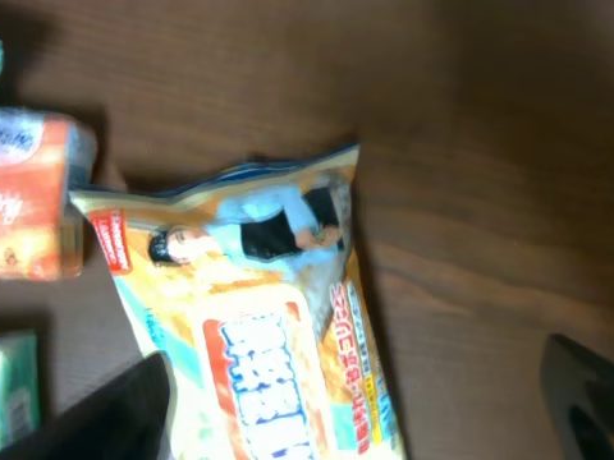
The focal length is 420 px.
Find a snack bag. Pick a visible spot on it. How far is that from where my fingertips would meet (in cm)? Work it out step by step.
Where the fingertips would meet: pixel (345, 380), depth ≈ 9.5 cm
Snack bag: pixel (19, 151), depth ≈ 18.2 cm
Forward = object depth - fingertip depth = 18.2 - 9.5 = 8.7 cm
Right of the fingertips ≈ -14.5 cm
Down from the fingertips ≈ -6.9 cm
Straight-line distance = √(forward² + right² + down²) = √(8.7² + (-14.5)² + (-6.9)²) = 18.3 cm
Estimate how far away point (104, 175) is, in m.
0.214
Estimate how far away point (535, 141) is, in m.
0.233
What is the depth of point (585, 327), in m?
0.235
